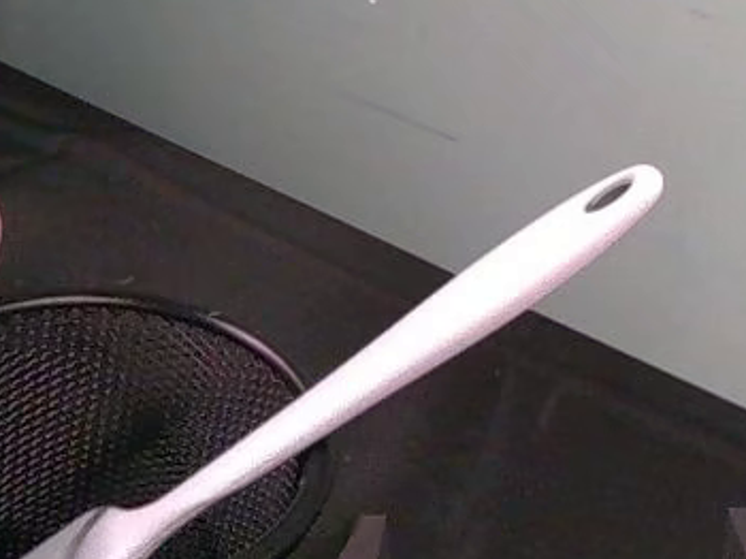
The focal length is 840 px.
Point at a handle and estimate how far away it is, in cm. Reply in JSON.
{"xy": [493, 291], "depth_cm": 16.3}
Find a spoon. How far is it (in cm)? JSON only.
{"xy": [101, 549], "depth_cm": 17.8}
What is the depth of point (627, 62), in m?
0.691
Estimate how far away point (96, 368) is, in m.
0.203
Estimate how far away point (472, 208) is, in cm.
78.5
